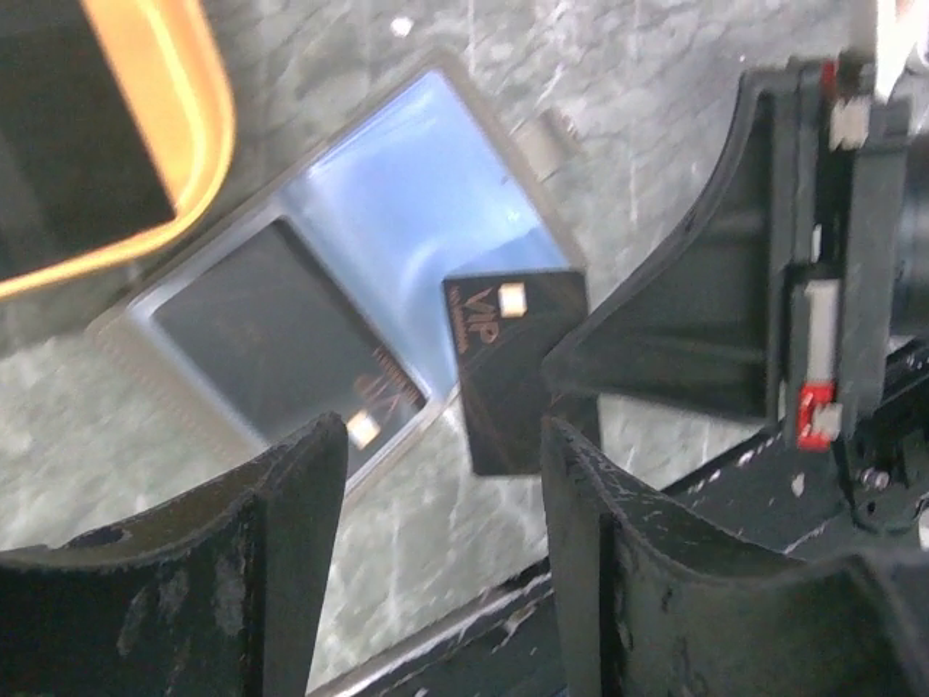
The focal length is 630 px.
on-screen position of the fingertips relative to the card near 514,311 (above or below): Below.
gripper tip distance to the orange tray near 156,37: 6.1 inches.
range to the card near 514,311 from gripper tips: 3.6 inches.
